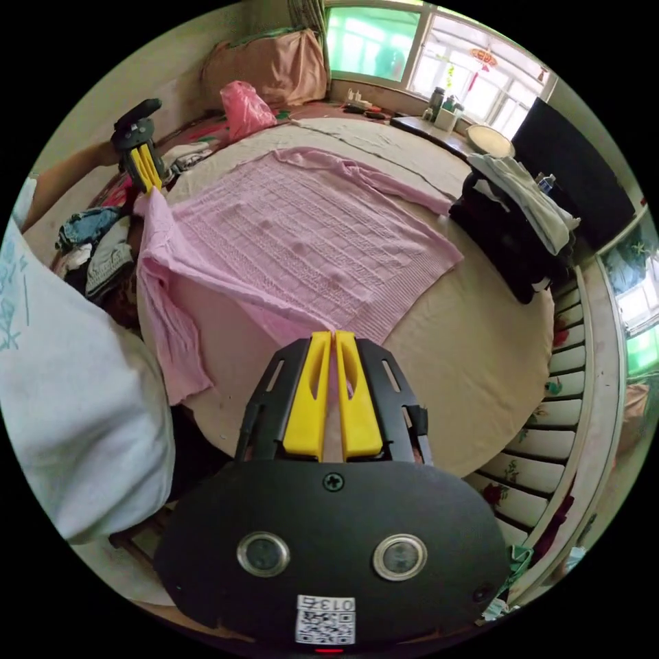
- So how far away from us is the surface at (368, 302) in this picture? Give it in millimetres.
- Estimated at 276 millimetres.
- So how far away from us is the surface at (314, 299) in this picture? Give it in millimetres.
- Estimated at 271 millimetres.
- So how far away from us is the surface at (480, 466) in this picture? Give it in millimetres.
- Estimated at 229 millimetres.
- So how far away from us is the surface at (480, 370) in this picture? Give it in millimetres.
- Estimated at 272 millimetres.
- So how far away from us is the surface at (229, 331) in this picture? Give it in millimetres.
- Estimated at 257 millimetres.
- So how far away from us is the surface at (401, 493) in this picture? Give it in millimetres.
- Estimated at 40 millimetres.
